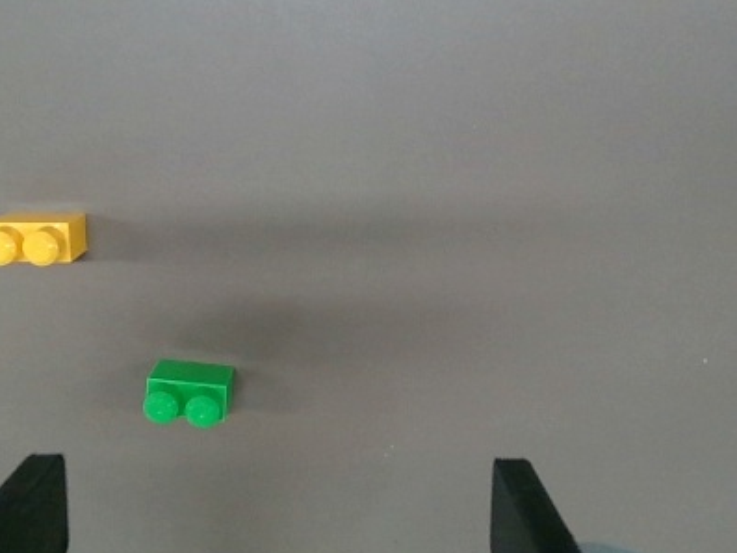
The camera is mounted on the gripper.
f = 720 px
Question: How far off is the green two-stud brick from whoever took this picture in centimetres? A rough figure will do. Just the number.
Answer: 55

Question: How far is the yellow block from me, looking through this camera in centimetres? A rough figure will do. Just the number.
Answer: 52

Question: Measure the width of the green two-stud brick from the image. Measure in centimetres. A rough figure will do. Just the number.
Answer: 7

